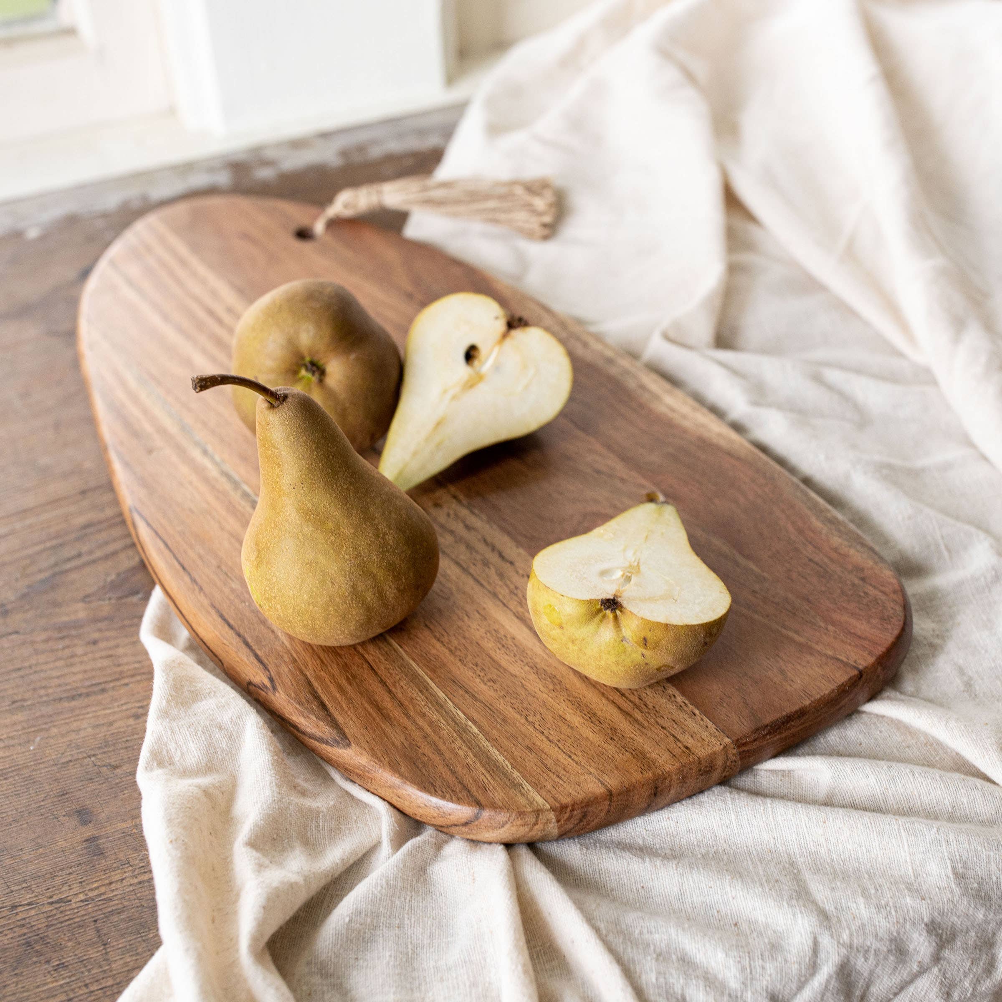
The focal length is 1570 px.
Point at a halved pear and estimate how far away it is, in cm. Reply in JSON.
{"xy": [627, 599], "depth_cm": 52.0}
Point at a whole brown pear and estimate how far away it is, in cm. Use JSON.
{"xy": [328, 527], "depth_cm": 52.9}
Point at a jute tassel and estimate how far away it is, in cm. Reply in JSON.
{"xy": [454, 201], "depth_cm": 80.5}
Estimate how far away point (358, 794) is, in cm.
53.4
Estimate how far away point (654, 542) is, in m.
0.551
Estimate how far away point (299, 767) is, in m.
0.544
